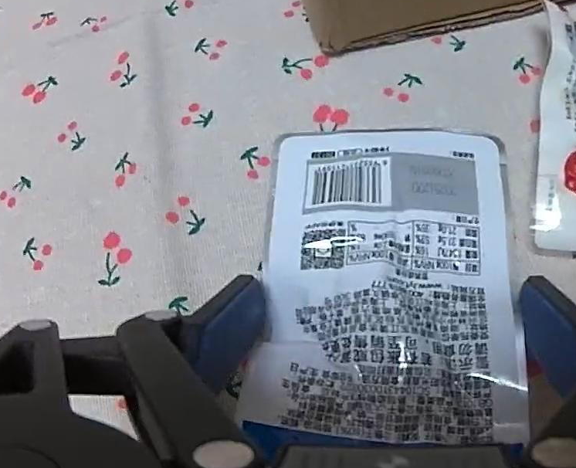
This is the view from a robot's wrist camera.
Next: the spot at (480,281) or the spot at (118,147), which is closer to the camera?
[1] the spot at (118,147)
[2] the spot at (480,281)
2

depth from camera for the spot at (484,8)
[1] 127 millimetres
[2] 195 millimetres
2

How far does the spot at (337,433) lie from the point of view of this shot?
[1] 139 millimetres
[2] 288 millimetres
1

